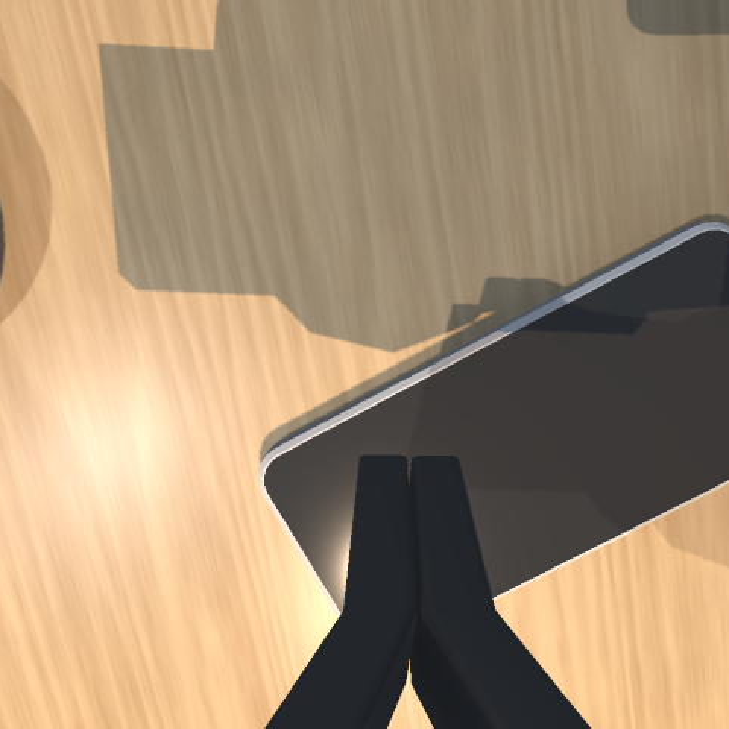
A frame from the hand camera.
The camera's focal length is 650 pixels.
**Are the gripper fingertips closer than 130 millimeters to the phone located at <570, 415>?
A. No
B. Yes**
B

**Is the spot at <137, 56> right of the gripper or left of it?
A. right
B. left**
B

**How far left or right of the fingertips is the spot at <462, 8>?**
19 millimeters to the right

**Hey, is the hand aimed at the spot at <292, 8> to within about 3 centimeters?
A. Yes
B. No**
B

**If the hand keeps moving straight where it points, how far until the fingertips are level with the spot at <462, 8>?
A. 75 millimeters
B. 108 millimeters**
B

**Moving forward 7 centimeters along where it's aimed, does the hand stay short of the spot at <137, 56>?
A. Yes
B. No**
A

